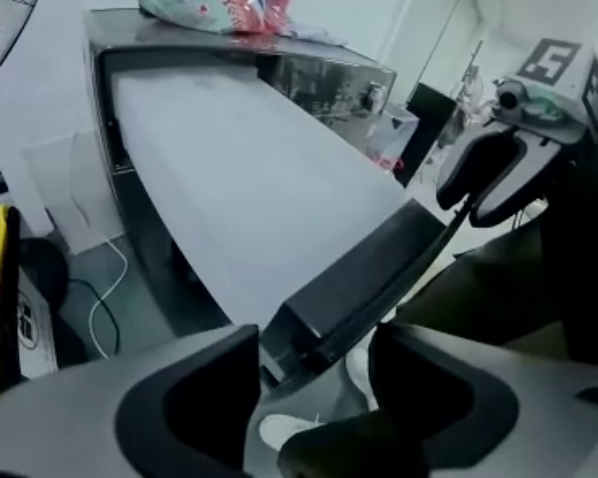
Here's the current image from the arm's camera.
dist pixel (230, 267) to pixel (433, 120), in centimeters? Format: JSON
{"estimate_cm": 234.2}
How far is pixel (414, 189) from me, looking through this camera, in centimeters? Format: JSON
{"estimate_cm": 246.5}
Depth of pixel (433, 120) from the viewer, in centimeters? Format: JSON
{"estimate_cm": 180.9}
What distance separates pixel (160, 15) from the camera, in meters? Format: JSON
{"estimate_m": 0.238}
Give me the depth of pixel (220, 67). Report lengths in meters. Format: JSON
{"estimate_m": 0.243}
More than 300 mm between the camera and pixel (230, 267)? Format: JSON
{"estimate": false}
